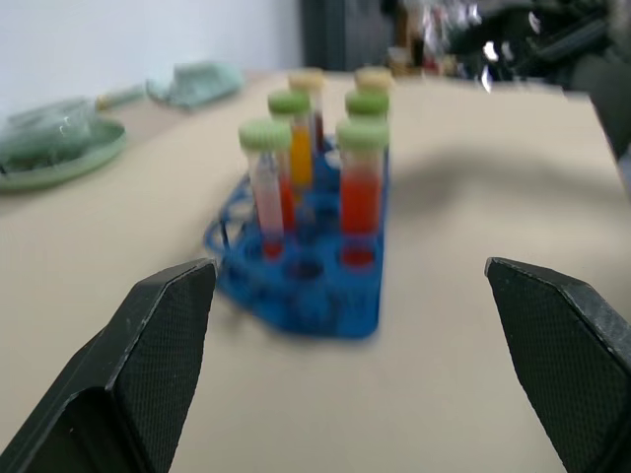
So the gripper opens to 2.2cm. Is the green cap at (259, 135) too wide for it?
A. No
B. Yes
B
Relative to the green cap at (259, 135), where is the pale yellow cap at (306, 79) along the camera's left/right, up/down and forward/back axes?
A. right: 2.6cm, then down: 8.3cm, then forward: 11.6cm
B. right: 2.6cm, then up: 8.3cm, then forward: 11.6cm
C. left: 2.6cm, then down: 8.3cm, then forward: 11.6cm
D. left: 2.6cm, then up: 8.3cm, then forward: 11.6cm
B
